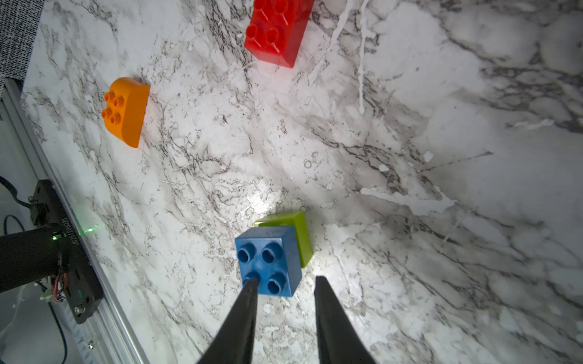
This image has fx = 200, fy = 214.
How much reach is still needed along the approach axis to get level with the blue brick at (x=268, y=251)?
about 0.8 inches

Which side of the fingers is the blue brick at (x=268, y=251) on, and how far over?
left 0.4 inches

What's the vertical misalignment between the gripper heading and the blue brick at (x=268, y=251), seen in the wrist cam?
up 0.1 inches

